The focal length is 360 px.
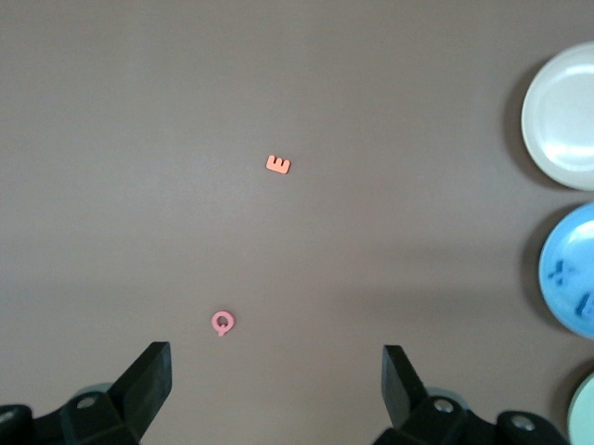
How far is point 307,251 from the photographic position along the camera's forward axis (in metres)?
0.542

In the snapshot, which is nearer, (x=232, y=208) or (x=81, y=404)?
(x=81, y=404)

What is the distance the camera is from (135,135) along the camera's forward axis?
1.791 feet

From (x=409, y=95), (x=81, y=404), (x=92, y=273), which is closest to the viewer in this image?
(x=81, y=404)

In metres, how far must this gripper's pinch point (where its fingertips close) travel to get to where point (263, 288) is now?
0.388

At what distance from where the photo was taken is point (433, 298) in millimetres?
537

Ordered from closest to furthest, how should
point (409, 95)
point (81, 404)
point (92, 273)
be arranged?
point (81, 404)
point (409, 95)
point (92, 273)

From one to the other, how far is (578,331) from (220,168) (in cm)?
57.0

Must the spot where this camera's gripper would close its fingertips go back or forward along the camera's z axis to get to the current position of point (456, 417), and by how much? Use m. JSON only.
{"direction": "back", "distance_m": 0.065}

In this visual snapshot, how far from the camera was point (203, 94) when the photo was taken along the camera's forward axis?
0.538m

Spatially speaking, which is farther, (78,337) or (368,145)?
(78,337)

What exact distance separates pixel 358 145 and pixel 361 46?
14.4 centimetres

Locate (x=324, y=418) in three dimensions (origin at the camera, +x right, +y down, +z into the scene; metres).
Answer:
(0.038, 0.297, 0.553)

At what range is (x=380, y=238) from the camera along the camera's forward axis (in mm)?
536

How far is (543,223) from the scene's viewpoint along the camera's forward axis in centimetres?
52.4

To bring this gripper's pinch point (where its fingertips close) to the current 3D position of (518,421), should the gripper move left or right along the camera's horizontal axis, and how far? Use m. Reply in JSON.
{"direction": "right", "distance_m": 0.069}

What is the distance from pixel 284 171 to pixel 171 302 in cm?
26.8

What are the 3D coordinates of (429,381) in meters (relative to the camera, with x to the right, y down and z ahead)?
(0.196, 0.236, 0.543)

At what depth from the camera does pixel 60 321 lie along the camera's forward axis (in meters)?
0.565

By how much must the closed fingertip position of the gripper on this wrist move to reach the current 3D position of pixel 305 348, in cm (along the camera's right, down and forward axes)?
(1.9, 12.4, 38.5)

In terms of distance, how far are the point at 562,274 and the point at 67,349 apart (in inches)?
30.05

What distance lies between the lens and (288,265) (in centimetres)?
54.5

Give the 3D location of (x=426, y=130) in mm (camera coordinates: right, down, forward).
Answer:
(186, -141, 526)

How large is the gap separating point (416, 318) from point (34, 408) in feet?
2.037

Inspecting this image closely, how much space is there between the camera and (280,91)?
1.749ft

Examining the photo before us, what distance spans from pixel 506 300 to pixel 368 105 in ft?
1.165
